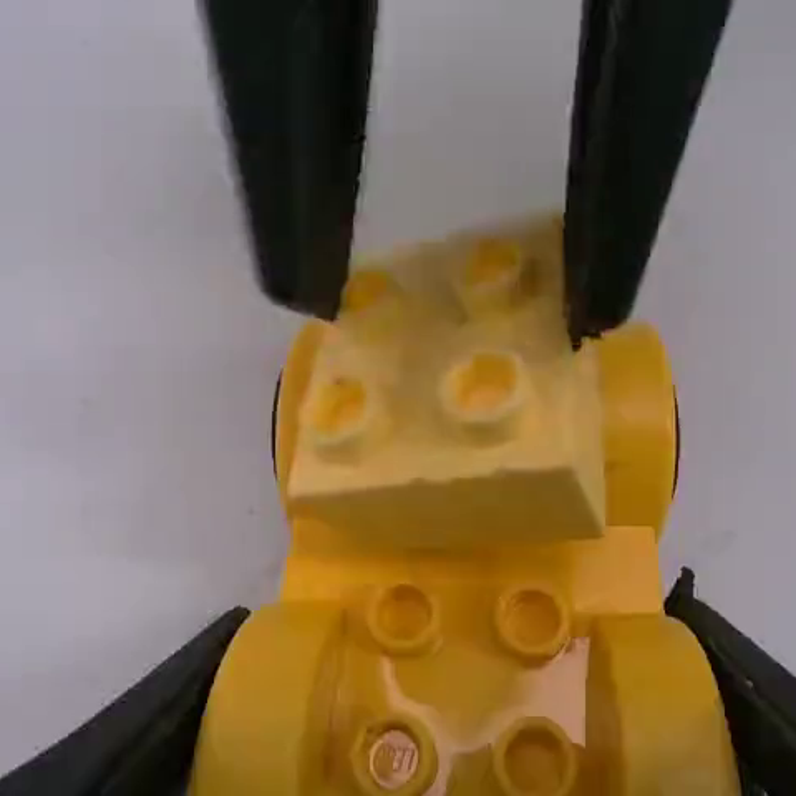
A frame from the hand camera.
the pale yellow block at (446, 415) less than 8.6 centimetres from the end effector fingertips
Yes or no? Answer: yes
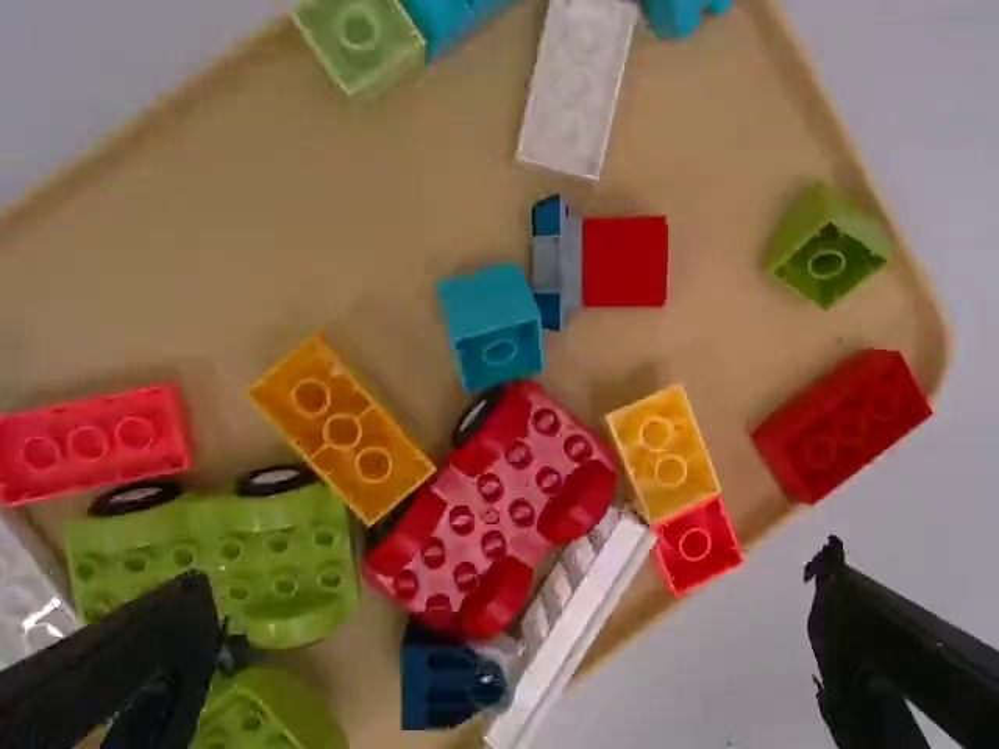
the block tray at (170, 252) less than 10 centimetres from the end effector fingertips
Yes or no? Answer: no
